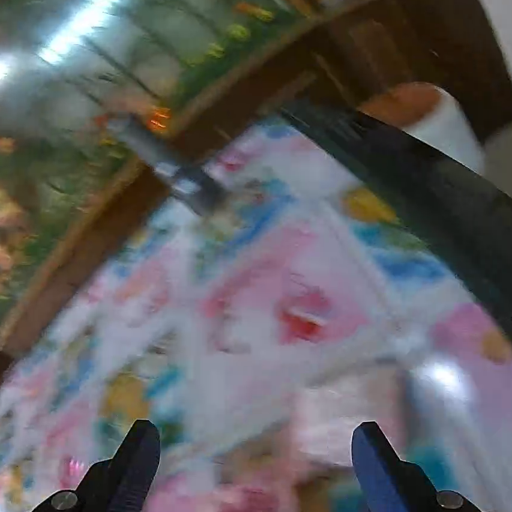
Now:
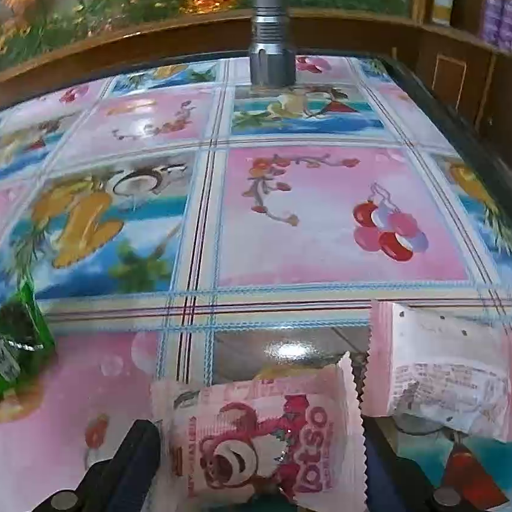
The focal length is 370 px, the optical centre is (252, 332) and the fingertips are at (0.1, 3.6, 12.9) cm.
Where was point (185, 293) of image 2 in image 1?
[194, 437]
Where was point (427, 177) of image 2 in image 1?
[329, 231]
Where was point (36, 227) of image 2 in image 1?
[107, 422]
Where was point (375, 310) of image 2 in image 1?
[292, 401]
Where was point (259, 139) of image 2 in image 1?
[213, 278]
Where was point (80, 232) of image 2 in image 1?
[133, 417]
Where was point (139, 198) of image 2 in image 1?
[157, 376]
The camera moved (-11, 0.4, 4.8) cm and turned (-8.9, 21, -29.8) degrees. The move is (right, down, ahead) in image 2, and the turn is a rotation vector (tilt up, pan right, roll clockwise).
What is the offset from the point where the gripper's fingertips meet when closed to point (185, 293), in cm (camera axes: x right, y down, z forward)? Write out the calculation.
Same point in image 1: (194, 437)
Lens distortion: small
With the camera's turn undone = (194, 437) rotated by (8.9, -21, 29.8) degrees = (11, 305)
Disparity in x = 11 − 185 = -174 px
Pixels from centre = 11 − 252 = -241 px
Depth = (focal length × move right − pixels from centre × move ahead) / disparity = (370 × (-11) − (-241) × 4.8) / (-174) = (-4070 − (-1156.8)) / (-174) = -2913.2 / (-174) = 16.7 cm
Right of the camera = (x − centre x) × depth / focal length = (185 − 252) × 16.7 / 370 = -3.0 cm
Down from the camera = (y − centre y) × depth / focal length = (293 − 332) × 16.7 / 370 = -1.8 cm
Offset = (right, down, depth) − fingertips = (-3.0, -1.8, 16.7) − (0.1, 3.6, 12.9) = (-3.1, -5.4, 3.8) cm
Between the fingers? no
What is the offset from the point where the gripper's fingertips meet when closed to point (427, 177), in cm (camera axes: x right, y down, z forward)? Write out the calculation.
Same point in image 1: (329, 231)
Lens distortion: too large to triangulate
Depth ≈ 20.7 cm
Right of the camera ≈ 11.5 cm
Down from the camera ≈ -10.1 cm
Offset = (right, down, depth) − fingertips = (11.5, -10.1, 20.7) − (0.1, 3.6, 12.9) = (11.4, -13.7, 7.8) cm
Between the fingers? no
